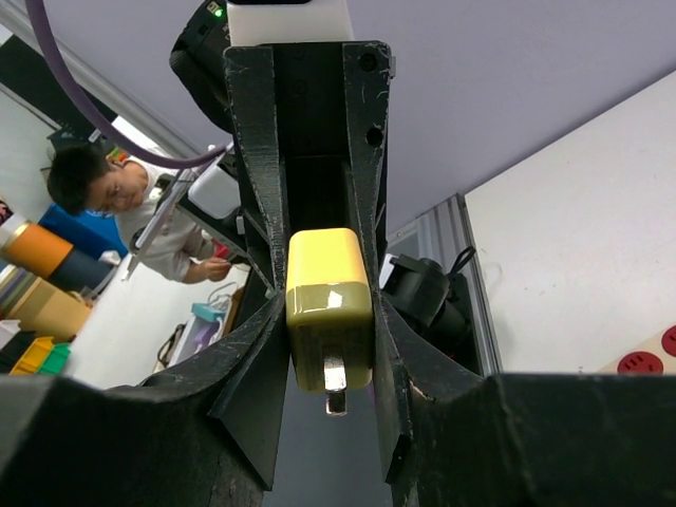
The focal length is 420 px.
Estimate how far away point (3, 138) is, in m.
2.407
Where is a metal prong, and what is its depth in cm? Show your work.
Position in the image: (334, 367)
Edge pixels: (335, 351), (335, 415)
Apparent size = 415 − 351 = 64 px
True size ≈ 2.0 cm
Distance from the camera = focal length × true size / apparent size = 420 × 2.0 / 64 = 13.1 cm
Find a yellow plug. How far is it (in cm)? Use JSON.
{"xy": [330, 308], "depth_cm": 12.0}
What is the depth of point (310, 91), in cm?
19.2
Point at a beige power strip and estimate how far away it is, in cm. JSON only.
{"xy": [653, 356], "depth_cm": 37.2}
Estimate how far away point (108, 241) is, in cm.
249.4
